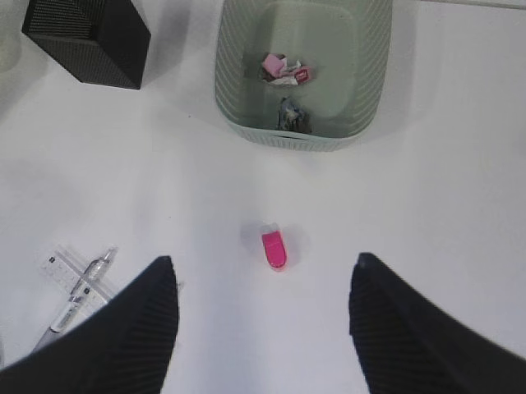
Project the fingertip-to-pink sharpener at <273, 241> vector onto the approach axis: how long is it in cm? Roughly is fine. about 24 cm
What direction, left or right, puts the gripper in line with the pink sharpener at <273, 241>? right
